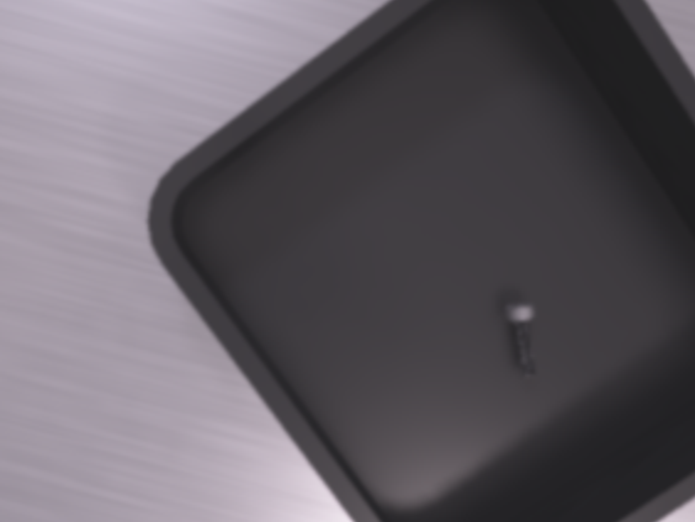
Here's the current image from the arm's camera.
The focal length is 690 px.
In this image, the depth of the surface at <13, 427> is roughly 24 cm.
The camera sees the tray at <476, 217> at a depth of 26 cm.
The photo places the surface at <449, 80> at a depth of 25 cm.
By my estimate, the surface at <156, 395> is 25 cm from the camera.
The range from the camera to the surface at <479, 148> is 26 cm.
